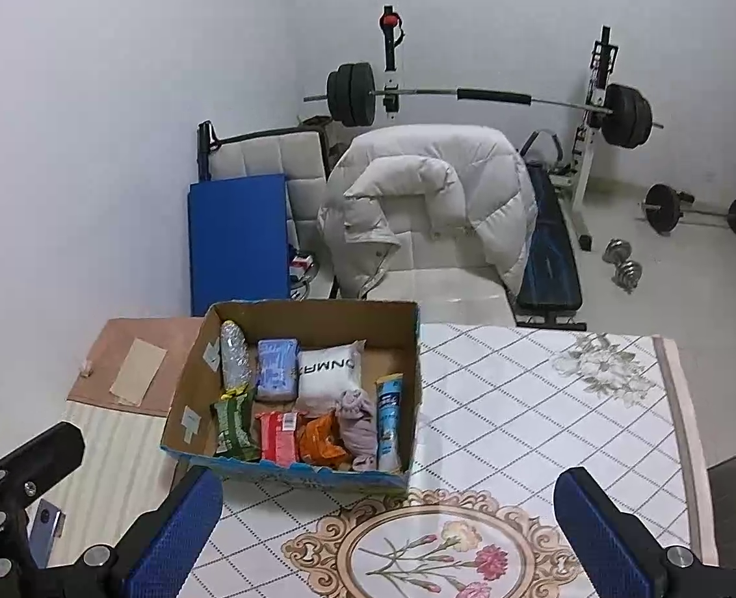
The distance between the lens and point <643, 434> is 0.480 m.
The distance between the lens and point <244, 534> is 0.458 m.
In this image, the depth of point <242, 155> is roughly 1.113 m.
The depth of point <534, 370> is 0.583 m.
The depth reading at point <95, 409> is 0.623 m.
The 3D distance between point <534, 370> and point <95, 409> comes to 0.801 m.
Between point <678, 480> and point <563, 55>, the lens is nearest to point <678, 480>.
